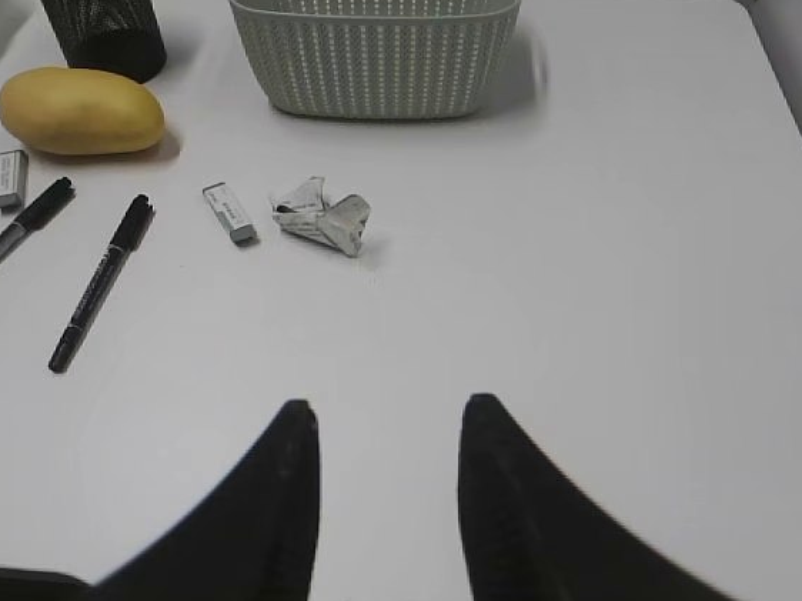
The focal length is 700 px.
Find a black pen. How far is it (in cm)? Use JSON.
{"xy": [132, 227], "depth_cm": 45.7}
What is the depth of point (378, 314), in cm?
42.3
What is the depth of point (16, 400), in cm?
38.7
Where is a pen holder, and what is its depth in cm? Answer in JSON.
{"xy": [106, 30], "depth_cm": 53.7}
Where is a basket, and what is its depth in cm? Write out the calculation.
Pixel: (331, 54)
Endpoints: (247, 55), (503, 55)
Size in the image = 503 - 247 = 256 px
Real size: about 18.1 cm
Distance from the camera = focal length * real size / size in the image = 700 * 18.1 / 256 = 49.5 cm
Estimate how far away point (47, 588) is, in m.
0.33
